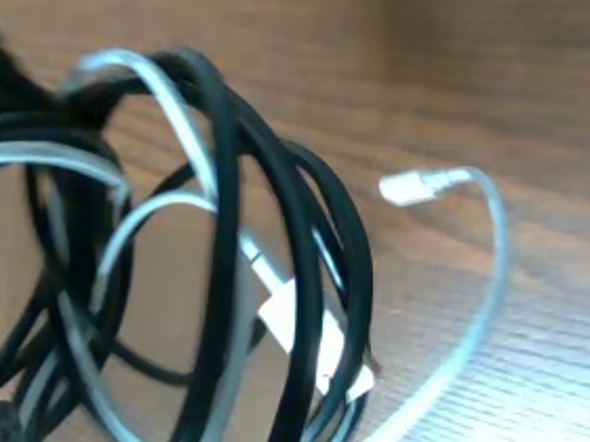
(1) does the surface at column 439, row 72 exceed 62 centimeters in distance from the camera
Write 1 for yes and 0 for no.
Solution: 0
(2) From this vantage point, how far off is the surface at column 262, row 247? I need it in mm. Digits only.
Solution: 344
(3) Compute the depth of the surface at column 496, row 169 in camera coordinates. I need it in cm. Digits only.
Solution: 27.0
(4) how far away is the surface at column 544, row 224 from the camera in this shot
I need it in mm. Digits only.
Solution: 259
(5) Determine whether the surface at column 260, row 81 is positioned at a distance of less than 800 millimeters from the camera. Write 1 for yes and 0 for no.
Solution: 1
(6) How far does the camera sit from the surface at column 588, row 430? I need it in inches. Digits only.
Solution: 9.8
